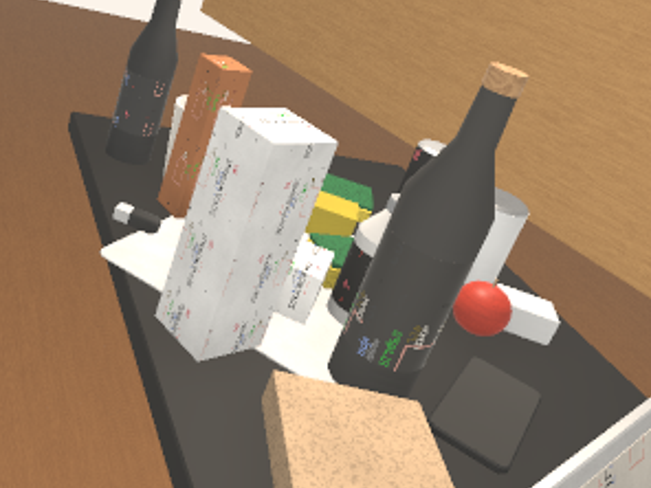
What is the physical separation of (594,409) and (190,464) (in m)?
0.457

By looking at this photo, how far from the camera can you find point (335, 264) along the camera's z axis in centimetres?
85.2

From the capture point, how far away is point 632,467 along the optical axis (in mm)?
426

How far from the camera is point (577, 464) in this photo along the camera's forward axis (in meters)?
0.380

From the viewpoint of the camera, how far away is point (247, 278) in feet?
2.154

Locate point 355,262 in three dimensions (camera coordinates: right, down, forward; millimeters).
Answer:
(27, 18, 794)

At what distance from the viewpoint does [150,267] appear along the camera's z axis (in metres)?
0.776

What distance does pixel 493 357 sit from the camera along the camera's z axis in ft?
2.866

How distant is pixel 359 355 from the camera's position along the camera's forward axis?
2.299 feet

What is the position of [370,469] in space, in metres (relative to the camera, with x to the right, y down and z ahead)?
(0.030, 0.159, 0.592)

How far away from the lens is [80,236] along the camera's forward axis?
8.135 feet

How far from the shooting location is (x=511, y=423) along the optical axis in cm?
75.9

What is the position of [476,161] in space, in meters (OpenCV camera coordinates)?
(0.114, -0.064, 0.635)

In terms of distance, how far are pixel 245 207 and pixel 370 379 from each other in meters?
0.194
